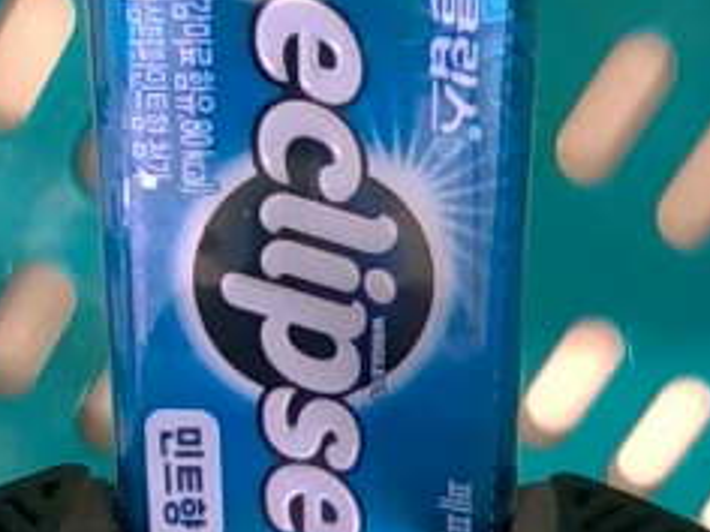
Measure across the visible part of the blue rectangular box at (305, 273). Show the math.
Physical span ≈ 3.8 cm
Endpoints: (107, 270), (520, 278)
Apparent span = √((520 − 107)² + (278 − 270)²) = 413 px
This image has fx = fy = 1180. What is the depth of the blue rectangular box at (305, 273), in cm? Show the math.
Depth = focal length × physical span / apparent span = 1180 × 3.8 / 413 = 10.9 cm
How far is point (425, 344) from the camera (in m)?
0.112
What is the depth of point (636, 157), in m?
0.170
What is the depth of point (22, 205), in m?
0.169
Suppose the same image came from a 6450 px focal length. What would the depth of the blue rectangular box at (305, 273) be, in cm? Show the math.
Depth = focal length × physical span / apparent span = 6450 × 3.8 / 413 = 59.3 cm
